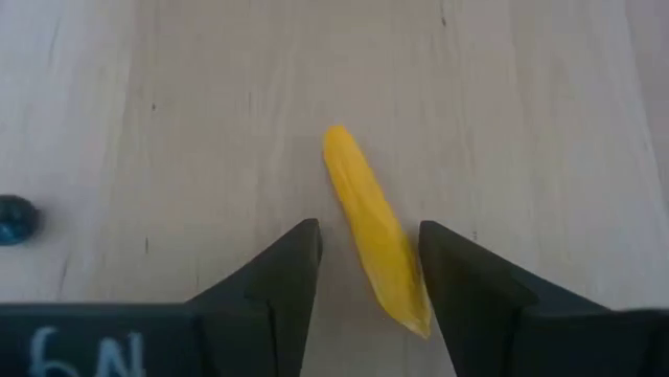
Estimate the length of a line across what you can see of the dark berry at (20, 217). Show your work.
Real span: about 1.3 cm
Edge pixels: (20, 197), (20, 242)
Apparent span = 242 - 197 = 45 px
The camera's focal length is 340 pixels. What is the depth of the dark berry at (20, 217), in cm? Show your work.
Distance from the camera = focal length * real span / apparent span = 340 * 1.3 / 45 = 9.8 cm
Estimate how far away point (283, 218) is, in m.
0.10
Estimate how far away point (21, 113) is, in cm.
10.7
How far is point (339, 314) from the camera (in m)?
0.10
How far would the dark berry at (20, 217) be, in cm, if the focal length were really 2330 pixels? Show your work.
Distance from the camera = focal length * real span / apparent span = 2330 * 1.3 / 45 = 67.3 cm
